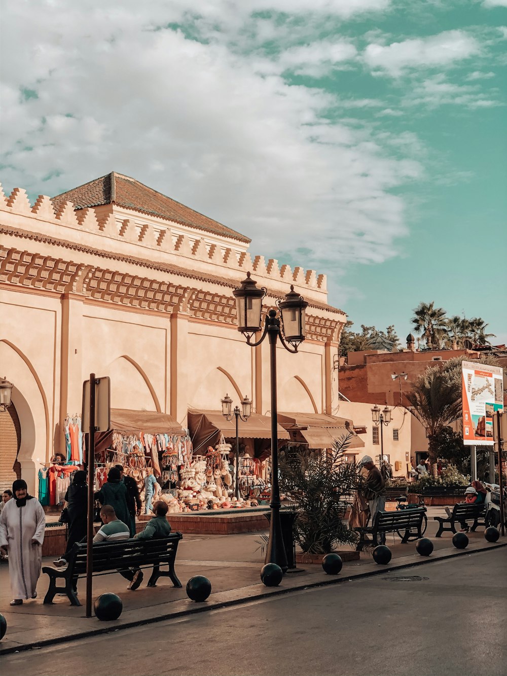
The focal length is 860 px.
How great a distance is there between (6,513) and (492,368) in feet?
77.6

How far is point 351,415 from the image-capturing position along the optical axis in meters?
41.9

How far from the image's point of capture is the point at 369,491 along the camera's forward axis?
14992mm

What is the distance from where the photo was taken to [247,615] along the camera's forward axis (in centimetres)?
920

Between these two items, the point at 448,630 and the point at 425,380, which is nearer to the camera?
the point at 448,630

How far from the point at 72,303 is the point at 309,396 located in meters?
13.7

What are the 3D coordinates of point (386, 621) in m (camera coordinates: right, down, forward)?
(1.31, 2.80, 8.54)

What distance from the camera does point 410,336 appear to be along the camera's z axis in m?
61.4

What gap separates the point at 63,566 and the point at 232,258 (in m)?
23.1

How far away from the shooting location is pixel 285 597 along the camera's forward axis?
10414 mm

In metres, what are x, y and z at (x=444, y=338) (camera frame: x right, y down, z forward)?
(15.15, 0.00, 68.44)

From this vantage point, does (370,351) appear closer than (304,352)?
No

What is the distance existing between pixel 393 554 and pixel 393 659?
8017mm

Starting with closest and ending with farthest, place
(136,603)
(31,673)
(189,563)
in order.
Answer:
(31,673) → (136,603) → (189,563)

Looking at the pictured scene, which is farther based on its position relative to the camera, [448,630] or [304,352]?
[304,352]

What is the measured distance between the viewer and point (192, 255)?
105 feet

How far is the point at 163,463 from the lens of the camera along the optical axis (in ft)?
93.9

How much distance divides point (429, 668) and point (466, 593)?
13.2 ft

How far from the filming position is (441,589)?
35.2 feet

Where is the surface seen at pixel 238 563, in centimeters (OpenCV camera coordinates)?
(-24, 356, 1370)

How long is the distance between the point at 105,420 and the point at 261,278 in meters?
25.9

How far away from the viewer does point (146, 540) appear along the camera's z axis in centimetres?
1055

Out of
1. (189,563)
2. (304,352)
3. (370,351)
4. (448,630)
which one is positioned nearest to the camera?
(448,630)
